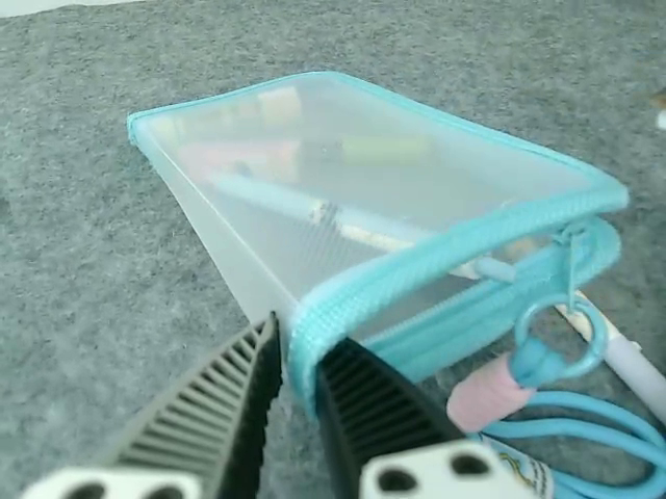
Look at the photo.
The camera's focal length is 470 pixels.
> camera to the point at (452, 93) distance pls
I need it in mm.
301 mm from the camera.
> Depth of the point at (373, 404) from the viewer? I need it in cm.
Roughly 9 cm from the viewpoint.
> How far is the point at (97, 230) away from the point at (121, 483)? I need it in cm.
Straight line: 19 cm.
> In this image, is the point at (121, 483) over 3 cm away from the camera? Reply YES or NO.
YES
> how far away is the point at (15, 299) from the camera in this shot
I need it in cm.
That's 21 cm.
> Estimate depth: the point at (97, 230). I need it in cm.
Maybe 23 cm.
